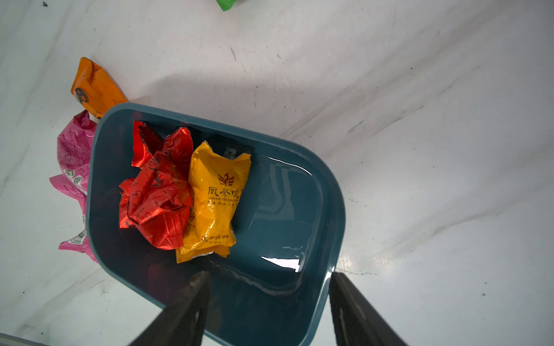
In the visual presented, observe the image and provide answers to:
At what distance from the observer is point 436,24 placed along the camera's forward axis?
0.152m

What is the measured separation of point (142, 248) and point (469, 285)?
32.3 cm

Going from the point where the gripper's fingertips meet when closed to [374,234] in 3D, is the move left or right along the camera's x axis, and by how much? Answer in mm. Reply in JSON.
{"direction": "right", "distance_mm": 93}

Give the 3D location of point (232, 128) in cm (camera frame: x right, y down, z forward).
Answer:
(-2.9, -3.1, 14.4)

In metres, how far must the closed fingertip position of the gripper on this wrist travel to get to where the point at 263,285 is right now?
0.132

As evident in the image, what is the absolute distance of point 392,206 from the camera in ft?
0.561

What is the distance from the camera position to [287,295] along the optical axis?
0.655 ft

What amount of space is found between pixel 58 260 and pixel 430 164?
55.1 centimetres

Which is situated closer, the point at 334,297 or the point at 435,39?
the point at 334,297

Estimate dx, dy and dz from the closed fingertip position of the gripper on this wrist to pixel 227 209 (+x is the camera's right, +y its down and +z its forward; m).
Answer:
(-0.039, -0.021, 0.076)

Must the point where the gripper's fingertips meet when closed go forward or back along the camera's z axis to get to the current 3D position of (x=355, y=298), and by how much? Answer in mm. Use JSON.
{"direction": "back", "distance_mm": 21}

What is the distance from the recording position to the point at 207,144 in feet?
0.561

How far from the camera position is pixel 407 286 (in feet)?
0.564

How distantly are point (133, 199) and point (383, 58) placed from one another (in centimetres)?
23.1

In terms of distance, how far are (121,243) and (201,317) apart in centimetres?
19.4

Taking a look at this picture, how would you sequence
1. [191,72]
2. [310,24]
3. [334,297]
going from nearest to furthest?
[334,297] → [310,24] → [191,72]

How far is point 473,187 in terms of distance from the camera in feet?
0.501

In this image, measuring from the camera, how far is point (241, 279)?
0.216 meters

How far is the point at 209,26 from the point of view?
0.213m

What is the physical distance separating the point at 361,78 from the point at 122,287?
0.402 meters

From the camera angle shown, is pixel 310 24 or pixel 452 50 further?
pixel 310 24

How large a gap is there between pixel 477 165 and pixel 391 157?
5.9 cm

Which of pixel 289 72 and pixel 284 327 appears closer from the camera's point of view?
pixel 284 327

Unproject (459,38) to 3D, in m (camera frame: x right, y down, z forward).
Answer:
(0.145, -0.096, 0.149)

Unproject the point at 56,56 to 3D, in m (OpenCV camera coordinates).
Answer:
(-0.335, -0.169, 0.302)

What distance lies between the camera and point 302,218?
0.193 m

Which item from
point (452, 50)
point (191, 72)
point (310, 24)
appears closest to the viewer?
point (452, 50)
